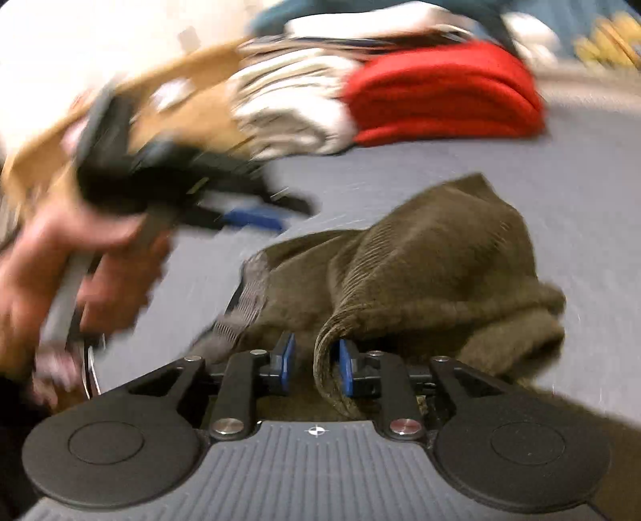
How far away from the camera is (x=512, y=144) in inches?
24.64

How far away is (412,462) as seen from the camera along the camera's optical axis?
0.157ft

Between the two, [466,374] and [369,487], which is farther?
[466,374]

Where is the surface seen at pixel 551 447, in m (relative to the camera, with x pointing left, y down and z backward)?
(-0.049, 0.036, -0.042)

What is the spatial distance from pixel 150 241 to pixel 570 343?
401mm

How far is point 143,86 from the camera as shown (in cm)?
103.3

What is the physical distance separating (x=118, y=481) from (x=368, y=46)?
3.584 feet

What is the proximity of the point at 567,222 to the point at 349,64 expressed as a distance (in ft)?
2.818

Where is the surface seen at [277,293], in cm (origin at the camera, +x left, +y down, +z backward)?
(4.8, 2.0, -34.2)

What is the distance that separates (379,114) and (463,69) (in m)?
0.314

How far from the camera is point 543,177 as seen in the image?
0.472 meters

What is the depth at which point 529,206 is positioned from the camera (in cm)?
42.7

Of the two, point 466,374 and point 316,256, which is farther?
point 316,256

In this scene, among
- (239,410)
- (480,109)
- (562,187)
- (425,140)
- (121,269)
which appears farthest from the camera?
(425,140)

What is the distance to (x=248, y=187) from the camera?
0.206 meters

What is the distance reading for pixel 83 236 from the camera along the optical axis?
145mm

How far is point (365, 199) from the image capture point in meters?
0.672

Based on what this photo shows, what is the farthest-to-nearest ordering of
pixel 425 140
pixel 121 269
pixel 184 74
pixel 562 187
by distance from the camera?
pixel 184 74, pixel 425 140, pixel 562 187, pixel 121 269

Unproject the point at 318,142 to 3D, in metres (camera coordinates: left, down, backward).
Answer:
(0.005, -0.479, -1.005)

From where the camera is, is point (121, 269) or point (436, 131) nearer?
point (121, 269)

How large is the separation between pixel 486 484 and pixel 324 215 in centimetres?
67.5

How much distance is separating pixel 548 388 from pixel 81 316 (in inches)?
15.68

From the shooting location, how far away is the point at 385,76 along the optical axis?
2.291 feet
